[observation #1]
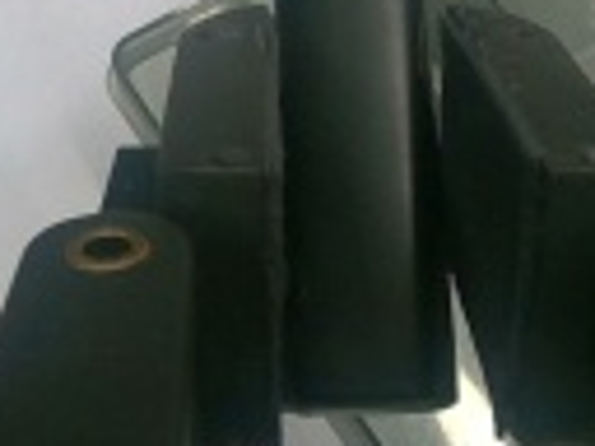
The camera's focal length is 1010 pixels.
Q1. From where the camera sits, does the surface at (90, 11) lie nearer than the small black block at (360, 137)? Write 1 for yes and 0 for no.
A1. 0

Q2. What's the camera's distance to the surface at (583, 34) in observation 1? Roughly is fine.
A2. 9 inches.

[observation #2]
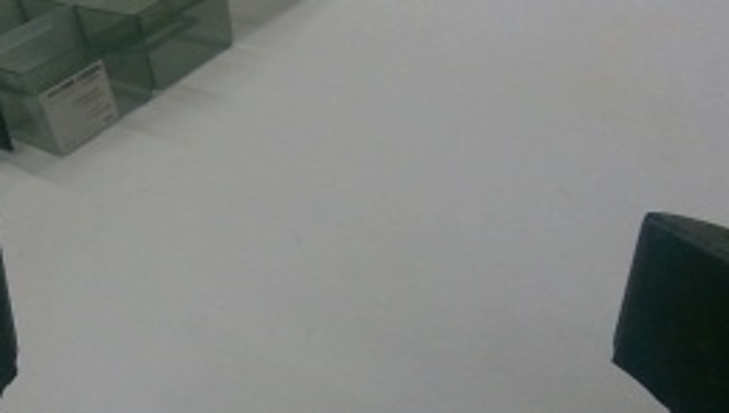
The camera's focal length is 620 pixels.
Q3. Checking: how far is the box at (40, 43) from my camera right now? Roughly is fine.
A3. 11 inches.

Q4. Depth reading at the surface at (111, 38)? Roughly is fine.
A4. 10 inches.

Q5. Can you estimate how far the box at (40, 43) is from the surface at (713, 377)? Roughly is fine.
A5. 12 inches.

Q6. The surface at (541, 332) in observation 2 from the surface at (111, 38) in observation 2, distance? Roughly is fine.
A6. 8 inches.

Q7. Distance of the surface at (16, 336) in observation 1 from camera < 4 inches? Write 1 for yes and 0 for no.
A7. 1

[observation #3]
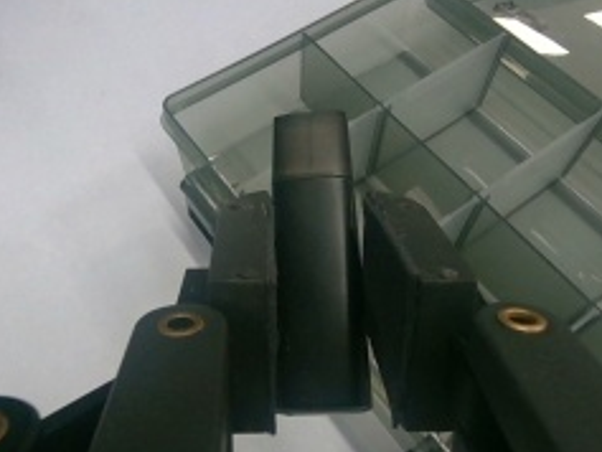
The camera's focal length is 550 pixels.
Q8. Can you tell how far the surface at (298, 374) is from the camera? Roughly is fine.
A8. 4 inches.

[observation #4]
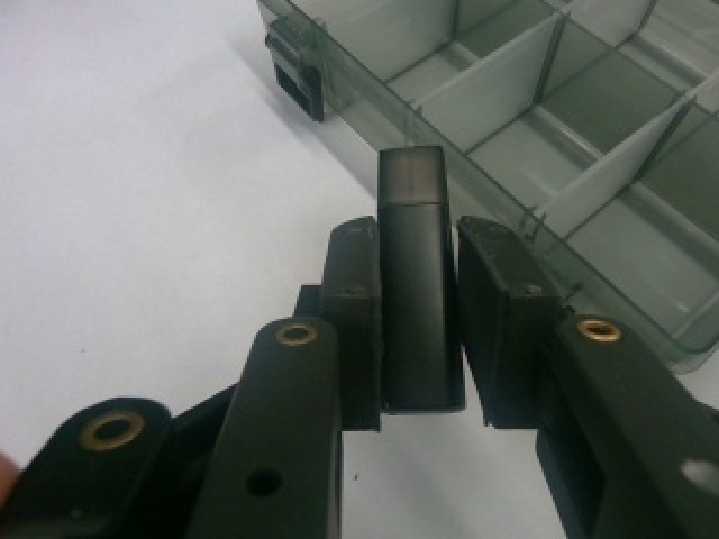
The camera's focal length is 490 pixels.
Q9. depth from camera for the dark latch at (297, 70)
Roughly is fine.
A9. 7 inches.

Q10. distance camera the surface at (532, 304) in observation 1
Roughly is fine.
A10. 3 inches.

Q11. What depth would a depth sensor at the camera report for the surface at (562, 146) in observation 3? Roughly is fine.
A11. 8 inches.

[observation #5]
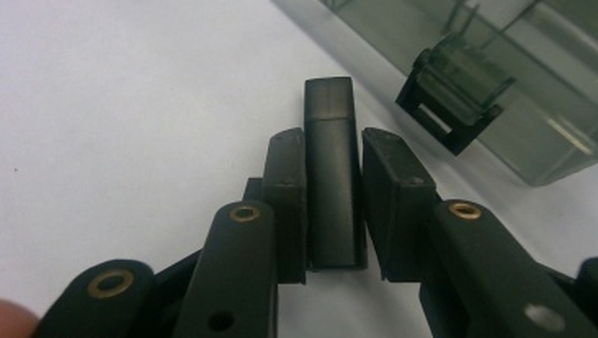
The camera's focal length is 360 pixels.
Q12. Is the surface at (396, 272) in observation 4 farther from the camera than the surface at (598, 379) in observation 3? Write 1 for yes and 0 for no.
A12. 1

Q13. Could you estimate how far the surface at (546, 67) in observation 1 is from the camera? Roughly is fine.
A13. 4 inches.

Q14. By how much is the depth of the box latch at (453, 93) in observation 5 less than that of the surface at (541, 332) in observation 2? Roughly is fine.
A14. 3 inches.

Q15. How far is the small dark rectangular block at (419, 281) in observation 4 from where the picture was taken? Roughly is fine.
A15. 4 inches.

